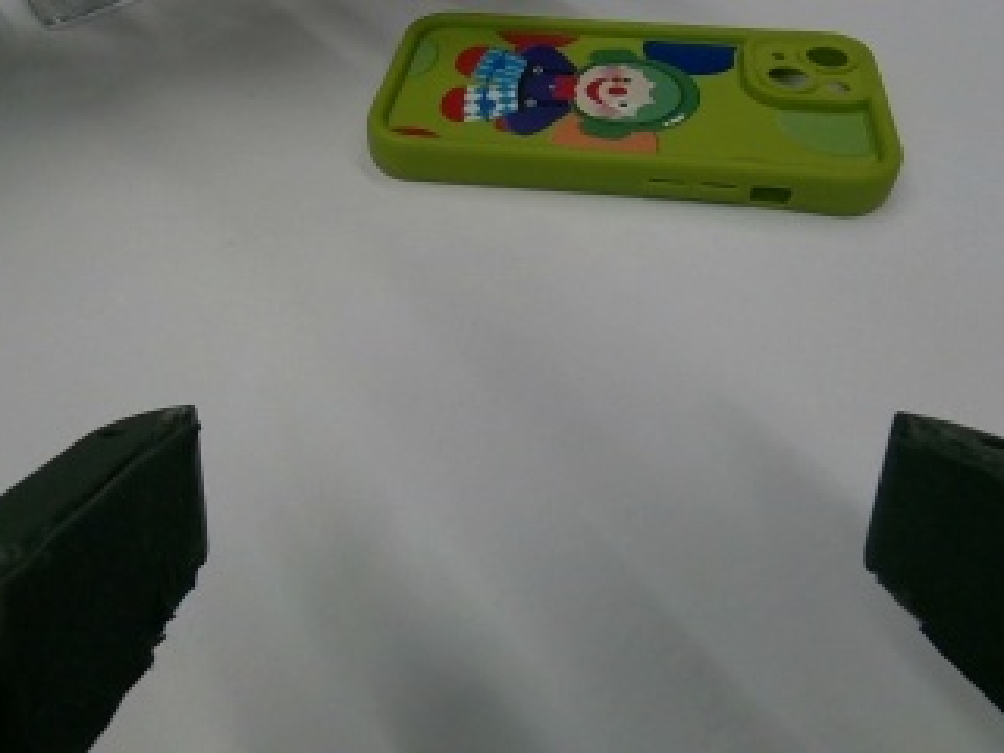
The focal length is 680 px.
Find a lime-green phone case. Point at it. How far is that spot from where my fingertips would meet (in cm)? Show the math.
Where the fingertips would meet: pixel (521, 416), depth ≈ 11.2 cm
Lime-green phone case: pixel (738, 117), depth ≈ 19.8 cm
Ahead = object depth - fingertip depth = 19.8 - 11.2 = 8.6 cm
Right of the fingertips ≈ 7.0 cm
Down from the fingertips ≈ -8.2 cm
Total distance = √(ahead² + right² + down²) = √(8.6² + 7.0² + (-8.2)²) = 13.8 cm
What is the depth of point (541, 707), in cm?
12.0
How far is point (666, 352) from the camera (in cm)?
16.4
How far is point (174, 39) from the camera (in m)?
0.265
